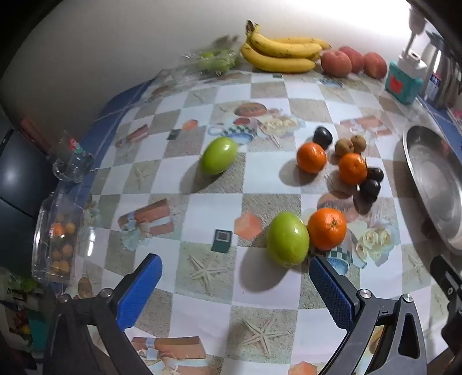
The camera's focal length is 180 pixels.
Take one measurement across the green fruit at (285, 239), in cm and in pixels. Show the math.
True span ≈ 3.8 cm
Opposite edges: (266, 239), (309, 239)
Span in pixels = 309 - 266 = 43 px
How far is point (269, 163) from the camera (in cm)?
21.4
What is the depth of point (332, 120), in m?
0.231
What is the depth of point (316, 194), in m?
0.189
